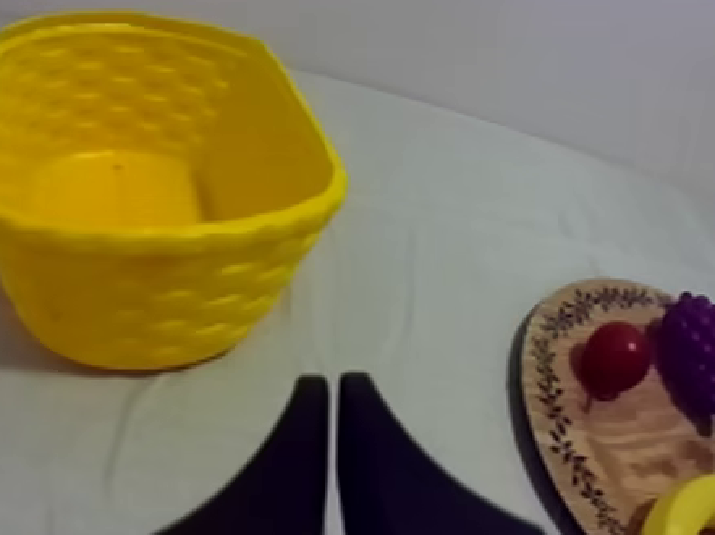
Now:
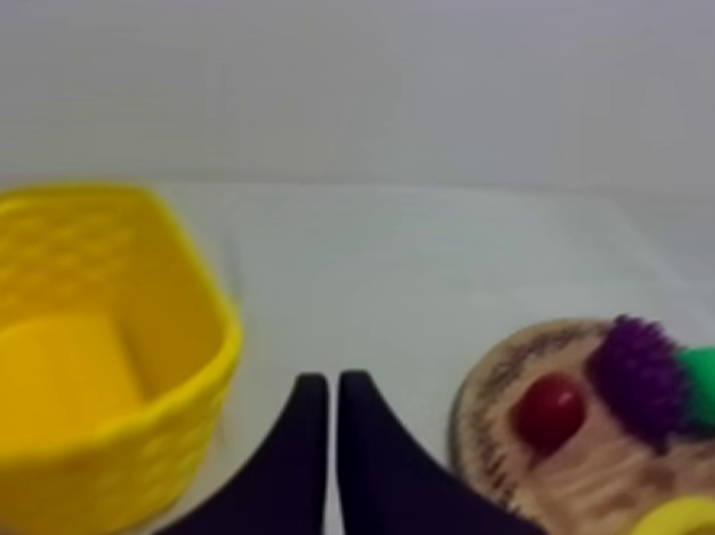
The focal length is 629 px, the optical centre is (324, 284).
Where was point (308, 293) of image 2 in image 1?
[389, 193]
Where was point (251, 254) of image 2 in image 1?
[337, 146]
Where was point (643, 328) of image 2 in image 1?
[708, 307]
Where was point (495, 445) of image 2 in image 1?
[554, 378]
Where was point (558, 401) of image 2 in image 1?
[627, 347]
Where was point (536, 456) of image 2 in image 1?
[590, 399]
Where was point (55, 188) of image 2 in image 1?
[169, 19]
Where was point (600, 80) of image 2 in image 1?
[702, 73]
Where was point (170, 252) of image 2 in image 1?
[277, 102]
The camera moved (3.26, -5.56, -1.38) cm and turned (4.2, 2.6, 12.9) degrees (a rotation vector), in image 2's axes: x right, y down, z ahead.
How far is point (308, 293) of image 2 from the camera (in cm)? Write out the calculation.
Match in image 1: (389, 193)
Lens distortion: small
Without the rotation = (389, 193) rotated by (-4.2, -2.6, -12.9) degrees = (344, 231)
Shift in y = 231 - 293 = -62 px
Pixels from centre = 231 - 284 = -53 px
Depth = (focal length × move down - pixels from centre × move ahead) / shift = (629 × (-5.56) - (-53) × (-1.38)) / (-62) = (-3497.24 - 73.14) / (-62) = -3570.38 / (-62) = 57.6 cm
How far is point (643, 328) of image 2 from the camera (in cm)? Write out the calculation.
Match in image 1: (708, 307)
Lens distortion: too large to triangulate
Estimated depth ≈ 48.5 cm
